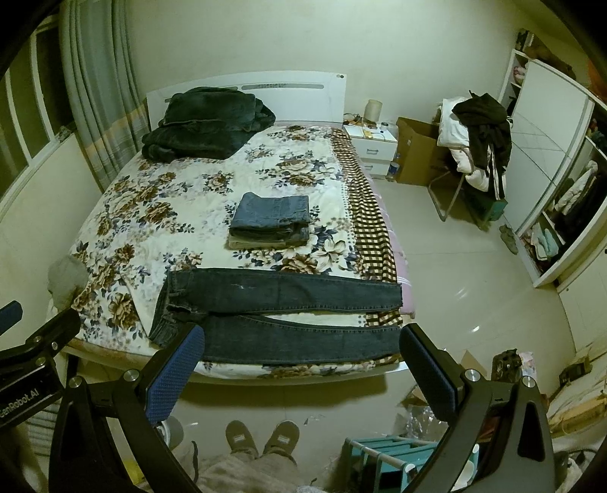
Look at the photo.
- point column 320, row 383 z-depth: 3.2 feet
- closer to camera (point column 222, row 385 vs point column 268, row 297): point column 268, row 297
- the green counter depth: no green counter in view
